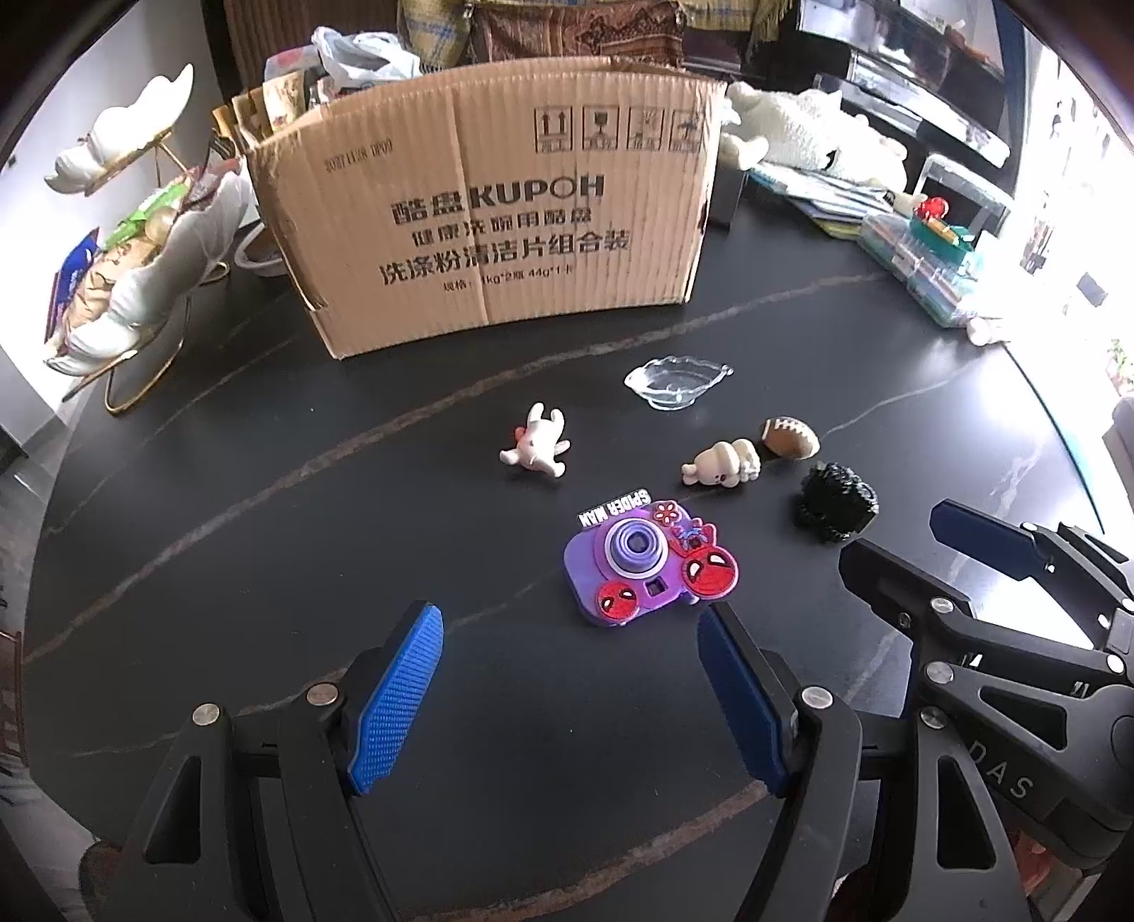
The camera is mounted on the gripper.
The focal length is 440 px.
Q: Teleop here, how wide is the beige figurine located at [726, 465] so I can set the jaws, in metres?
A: 0.020 m.
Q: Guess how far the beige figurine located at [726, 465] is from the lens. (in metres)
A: 0.187 m.
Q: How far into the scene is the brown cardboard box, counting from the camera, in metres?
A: 0.174 m.
